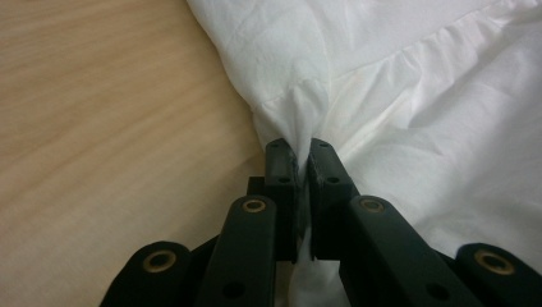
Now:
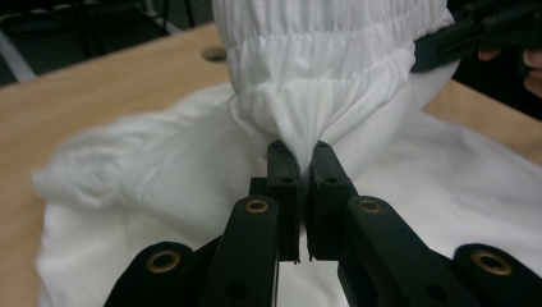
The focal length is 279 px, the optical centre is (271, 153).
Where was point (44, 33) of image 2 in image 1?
out of view
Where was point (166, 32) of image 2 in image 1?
out of view
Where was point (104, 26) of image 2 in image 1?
out of view
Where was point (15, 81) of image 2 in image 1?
out of view
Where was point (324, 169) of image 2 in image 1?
on the gripper
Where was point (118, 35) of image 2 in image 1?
out of view
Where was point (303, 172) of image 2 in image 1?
moved
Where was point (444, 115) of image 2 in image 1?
out of view
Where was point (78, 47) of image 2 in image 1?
out of view
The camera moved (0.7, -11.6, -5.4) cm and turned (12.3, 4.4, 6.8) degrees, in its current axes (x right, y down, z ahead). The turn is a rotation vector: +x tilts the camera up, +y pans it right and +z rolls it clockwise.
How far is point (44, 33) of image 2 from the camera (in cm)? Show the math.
Same point in image 1: out of view, so can't triangulate
Depth by eye ≈ 150.3 cm
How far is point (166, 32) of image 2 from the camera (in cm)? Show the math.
Same point in image 1: out of view, so can't triangulate
Depth by eye ≈ 161.0 cm
